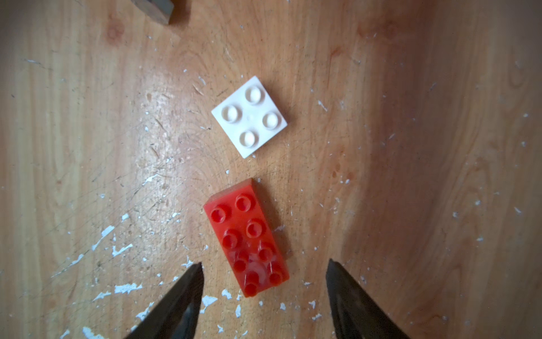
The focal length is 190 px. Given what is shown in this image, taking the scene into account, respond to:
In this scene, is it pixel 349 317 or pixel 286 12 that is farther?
pixel 286 12

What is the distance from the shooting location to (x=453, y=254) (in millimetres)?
143

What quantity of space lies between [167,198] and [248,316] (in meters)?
0.10

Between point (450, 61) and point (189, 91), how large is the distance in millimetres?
174

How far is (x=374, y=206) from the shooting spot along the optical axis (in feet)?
0.45

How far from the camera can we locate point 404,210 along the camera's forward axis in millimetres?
138

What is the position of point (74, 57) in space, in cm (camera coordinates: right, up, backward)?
(-12.2, 6.4, -12.1)

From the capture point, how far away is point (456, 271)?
145 mm

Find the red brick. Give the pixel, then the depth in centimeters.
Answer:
[246,238], 11.7 centimeters

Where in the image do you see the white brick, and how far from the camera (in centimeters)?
[249, 115], 10.9 centimeters

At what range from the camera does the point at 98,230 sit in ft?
0.44

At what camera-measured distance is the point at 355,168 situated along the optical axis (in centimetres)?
13.3

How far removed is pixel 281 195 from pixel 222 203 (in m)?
0.04

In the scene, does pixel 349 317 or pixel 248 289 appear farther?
pixel 248 289

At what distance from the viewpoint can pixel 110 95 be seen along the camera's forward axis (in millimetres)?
124

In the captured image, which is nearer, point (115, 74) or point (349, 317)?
point (349, 317)

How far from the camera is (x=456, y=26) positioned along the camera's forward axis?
0.12 metres

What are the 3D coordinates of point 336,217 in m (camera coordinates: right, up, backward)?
(0.051, -0.035, -0.137)

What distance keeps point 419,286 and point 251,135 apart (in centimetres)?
16.7
